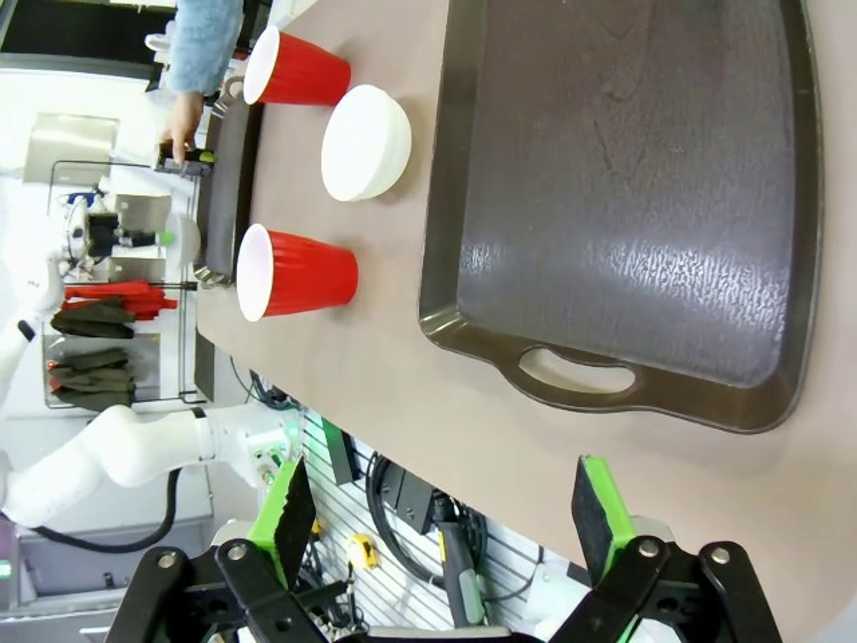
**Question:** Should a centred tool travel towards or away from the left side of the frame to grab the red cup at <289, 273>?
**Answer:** Towards

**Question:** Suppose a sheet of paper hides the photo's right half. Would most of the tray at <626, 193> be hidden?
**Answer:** Yes

